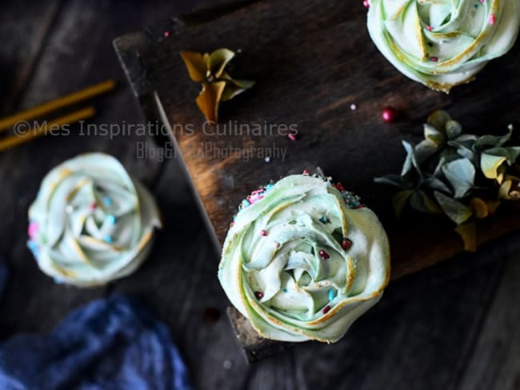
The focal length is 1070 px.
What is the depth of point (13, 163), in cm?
64.9
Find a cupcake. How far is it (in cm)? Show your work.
Pixel: (305, 260)
Edges: (233, 303), (375, 215)
Span in pixels = √((375 − 233)² + (303 − 215)²) = 167 px
Actual span ≈ 6.9 cm
Distance from the camera = focal length × actual span ÷ span in pixels = 1070 × 6.9 ÷ 167 = 44.2 cm
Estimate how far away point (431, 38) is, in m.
0.464
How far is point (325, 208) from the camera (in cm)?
44.2
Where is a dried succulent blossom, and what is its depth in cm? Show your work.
Pixel: (214, 80)
Edges: (204, 53), (218, 121)
Span in pixels = √((218 − 204)² + (121 − 53)²) = 69 px
Actual span ≈ 3.2 cm
Distance from the camera = focal length × actual span ÷ span in pixels = 1070 × 3.2 ÷ 69 = 49.6 cm
